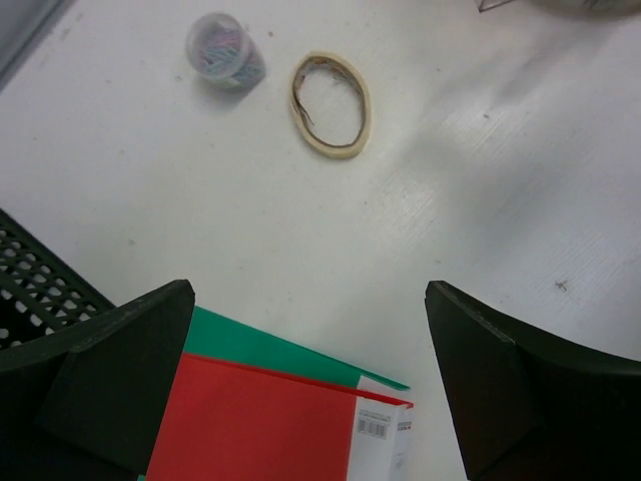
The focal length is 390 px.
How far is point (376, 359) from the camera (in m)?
0.37
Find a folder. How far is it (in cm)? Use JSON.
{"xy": [238, 421], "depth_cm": 37.1}
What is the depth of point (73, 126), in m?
0.43
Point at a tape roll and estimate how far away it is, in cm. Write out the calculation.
Location: (328, 60)
Edge pixels: (331, 53), (331, 157)
Span in pixels = 157 − 53 = 104 px
Physical span ≈ 10.2 cm
Depth = focal length × physical span ÷ span in pixels = 390 × 10.2 ÷ 104 = 38.2 cm
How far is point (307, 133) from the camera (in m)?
0.38
